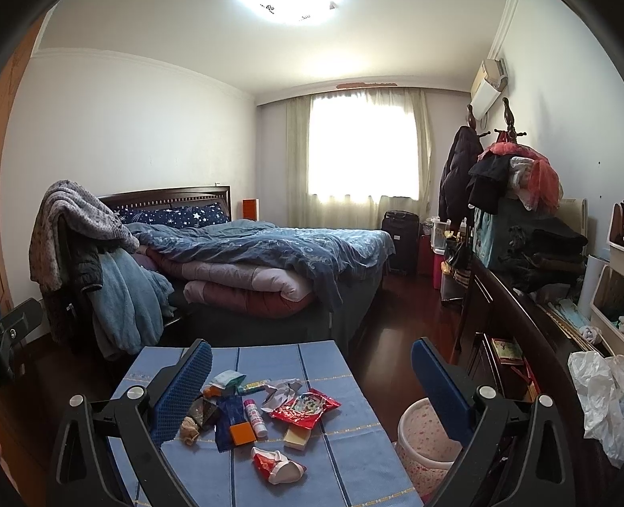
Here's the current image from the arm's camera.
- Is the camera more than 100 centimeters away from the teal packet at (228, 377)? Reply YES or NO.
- NO
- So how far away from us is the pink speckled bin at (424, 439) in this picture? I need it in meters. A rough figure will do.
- 0.50 meters.
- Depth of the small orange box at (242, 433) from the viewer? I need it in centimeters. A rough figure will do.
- Approximately 30 centimeters.
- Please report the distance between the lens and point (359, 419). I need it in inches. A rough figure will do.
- Depth: 15 inches.
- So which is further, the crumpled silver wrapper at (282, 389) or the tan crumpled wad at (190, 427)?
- The crumpled silver wrapper is farther.
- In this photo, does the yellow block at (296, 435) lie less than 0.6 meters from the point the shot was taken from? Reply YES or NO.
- YES
